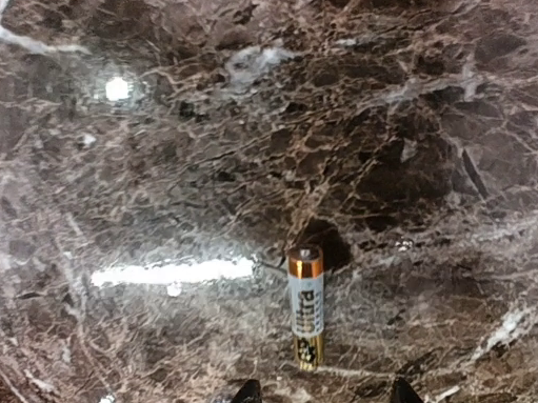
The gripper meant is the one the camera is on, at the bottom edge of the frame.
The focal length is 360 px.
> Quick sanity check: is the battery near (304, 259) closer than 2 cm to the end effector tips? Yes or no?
No
